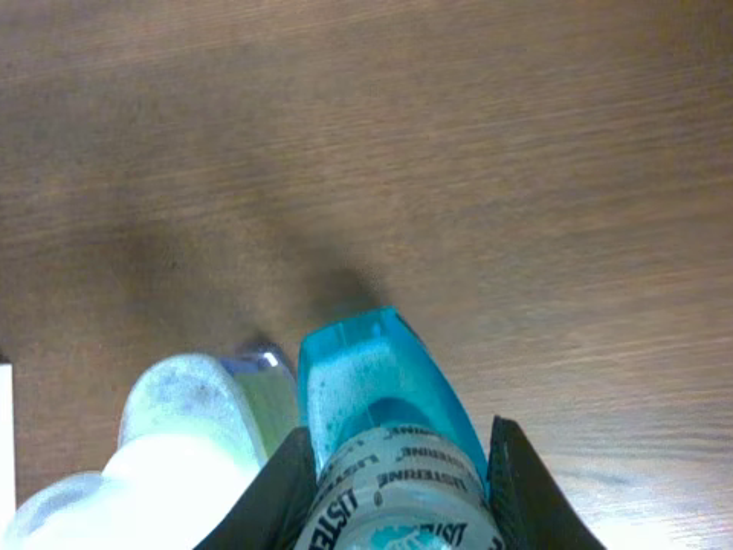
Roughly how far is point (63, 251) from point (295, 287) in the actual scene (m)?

0.135 m

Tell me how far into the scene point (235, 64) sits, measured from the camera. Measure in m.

0.288 m

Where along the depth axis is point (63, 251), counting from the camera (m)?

0.282 m

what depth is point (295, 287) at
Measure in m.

0.272 m

